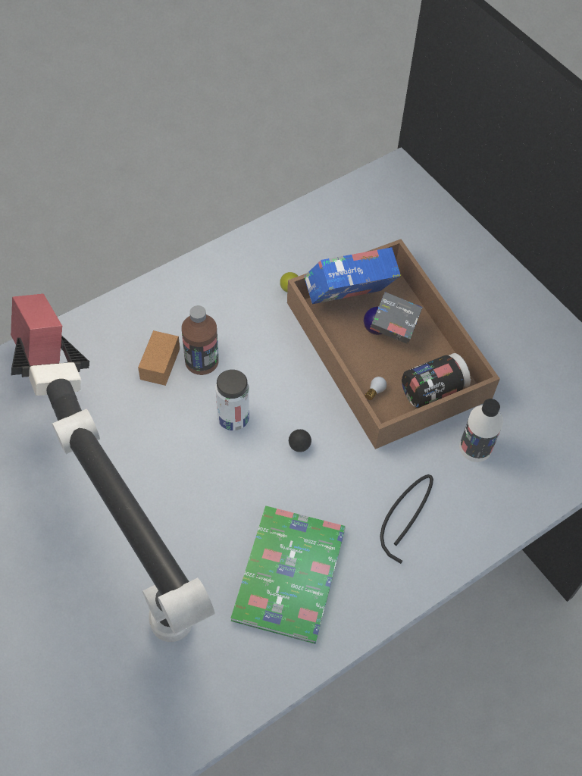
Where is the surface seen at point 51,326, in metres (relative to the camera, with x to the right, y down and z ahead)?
(-0.426, -0.109, 1.761)

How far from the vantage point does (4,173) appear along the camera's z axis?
3.466m

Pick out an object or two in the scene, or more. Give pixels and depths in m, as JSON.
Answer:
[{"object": "book", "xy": [289, 574], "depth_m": 1.705}]

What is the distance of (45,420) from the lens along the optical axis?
1.872 m

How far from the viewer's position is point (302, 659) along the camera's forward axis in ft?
5.387

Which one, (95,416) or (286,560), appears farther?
(95,416)

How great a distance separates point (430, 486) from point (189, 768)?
645 millimetres

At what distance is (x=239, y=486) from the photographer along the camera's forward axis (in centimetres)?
181.0

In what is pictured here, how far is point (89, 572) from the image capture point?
1712 mm

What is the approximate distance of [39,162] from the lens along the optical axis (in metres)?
3.499

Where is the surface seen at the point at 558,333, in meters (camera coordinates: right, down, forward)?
(0.547, -0.111, 2.017)

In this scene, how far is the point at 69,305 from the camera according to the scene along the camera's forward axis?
3165mm

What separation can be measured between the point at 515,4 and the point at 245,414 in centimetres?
292.0

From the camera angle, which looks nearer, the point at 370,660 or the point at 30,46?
the point at 370,660

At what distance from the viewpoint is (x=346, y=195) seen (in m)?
2.205

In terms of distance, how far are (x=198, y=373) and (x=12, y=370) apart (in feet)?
1.237

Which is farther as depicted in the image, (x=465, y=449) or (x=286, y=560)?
(x=465, y=449)

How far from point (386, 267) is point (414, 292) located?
136 mm
